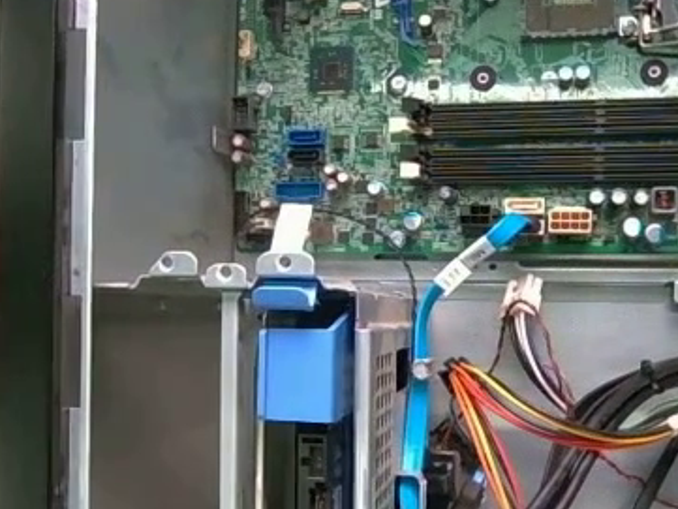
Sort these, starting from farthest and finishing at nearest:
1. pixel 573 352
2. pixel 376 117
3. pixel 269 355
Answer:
1. pixel 376 117
2. pixel 573 352
3. pixel 269 355

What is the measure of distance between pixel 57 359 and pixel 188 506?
0.428 feet

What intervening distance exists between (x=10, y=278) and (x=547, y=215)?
218 mm

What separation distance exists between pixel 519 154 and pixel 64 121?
0.192 meters

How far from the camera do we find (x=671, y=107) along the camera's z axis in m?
0.313

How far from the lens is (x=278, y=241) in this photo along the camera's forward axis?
0.296m

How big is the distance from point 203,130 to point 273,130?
0.119 feet

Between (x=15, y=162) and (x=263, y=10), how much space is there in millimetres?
181

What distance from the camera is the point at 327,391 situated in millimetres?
207

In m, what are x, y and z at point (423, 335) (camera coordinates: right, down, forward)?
(0.034, 0.032, 0.291)

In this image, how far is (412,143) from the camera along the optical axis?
34.6 centimetres

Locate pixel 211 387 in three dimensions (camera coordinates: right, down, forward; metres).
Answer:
(-0.060, 0.063, 0.351)

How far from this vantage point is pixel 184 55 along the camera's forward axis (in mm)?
331

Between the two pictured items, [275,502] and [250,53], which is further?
[250,53]

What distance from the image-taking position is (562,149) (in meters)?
0.323

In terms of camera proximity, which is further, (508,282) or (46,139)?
(508,282)

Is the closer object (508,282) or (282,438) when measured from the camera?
(282,438)

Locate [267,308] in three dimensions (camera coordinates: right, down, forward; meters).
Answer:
(-0.020, 0.015, 0.209)

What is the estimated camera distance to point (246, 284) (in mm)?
213

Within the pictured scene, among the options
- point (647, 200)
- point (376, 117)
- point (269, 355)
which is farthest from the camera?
point (376, 117)

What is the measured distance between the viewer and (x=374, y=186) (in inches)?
13.54

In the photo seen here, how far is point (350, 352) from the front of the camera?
0.217 m

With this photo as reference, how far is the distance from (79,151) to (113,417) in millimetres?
99
